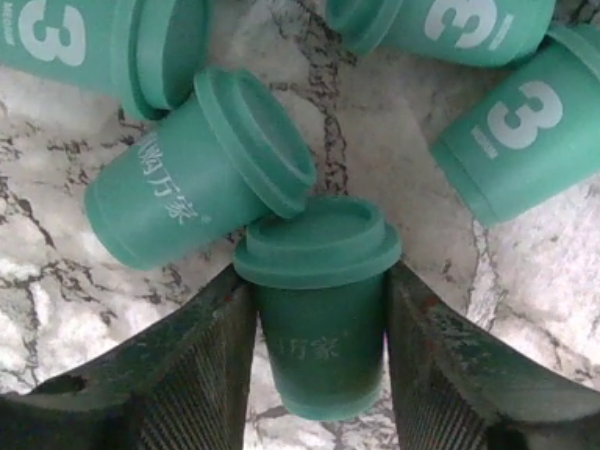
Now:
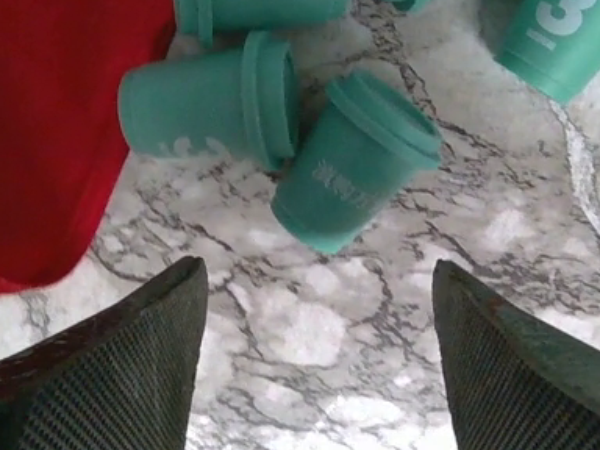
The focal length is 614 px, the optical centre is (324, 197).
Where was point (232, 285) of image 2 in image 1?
[36, 286]
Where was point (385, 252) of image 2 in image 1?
hidden
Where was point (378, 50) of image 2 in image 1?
[310, 90]
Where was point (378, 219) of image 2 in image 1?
hidden
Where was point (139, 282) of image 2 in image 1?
out of view
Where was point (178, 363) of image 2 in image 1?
on the gripper
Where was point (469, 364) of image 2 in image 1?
on the gripper
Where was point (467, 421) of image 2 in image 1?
on the gripper
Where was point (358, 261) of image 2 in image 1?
hidden
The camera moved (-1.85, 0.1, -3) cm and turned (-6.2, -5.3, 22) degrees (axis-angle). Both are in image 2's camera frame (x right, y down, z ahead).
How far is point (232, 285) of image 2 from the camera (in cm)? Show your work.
Same point in image 1: (36, 286)
Lens distortion: small
Without the rotation = (36, 286) rotated by (6.2, 5.3, -22) degrees = (144, 304)
Shift in x = 144 - 232 = -88 px
Pixels from centre = 144 - 324 = -180 px
Depth = (focal length * move right - pixels from centre * move ahead) / shift = (614 * (-1.85) - (-180) * (-3)) / (-88) = (-1135.9 - 540) / (-88) = -1675.9 / (-88) = 19.0 cm
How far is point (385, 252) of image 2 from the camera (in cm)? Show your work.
Same point in image 1: hidden, so can't triangulate
Depth by eye ~ 18.7 cm
